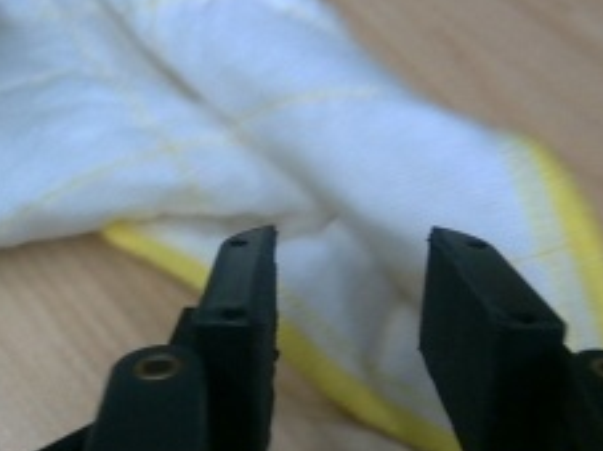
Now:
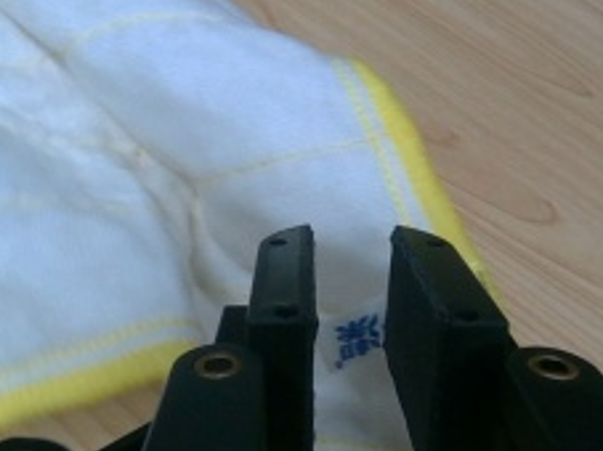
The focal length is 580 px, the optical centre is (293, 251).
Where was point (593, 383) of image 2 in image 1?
on the gripper
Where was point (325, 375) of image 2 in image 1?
hidden
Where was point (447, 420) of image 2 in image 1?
on the gripper
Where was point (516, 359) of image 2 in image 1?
on the gripper
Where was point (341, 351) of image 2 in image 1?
hidden
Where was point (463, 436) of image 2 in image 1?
on the gripper
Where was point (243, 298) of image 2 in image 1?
hidden
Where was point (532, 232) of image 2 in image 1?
out of view
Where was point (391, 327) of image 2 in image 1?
on the gripper
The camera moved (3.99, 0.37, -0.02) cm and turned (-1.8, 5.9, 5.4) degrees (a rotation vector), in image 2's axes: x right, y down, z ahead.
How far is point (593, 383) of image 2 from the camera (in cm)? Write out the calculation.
In image 1: it moves with the camera, so can't triangulate
Depth ≈ 6.8 cm
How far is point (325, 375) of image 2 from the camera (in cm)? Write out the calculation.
In image 1: hidden, so can't triangulate
Depth ≈ 13.7 cm
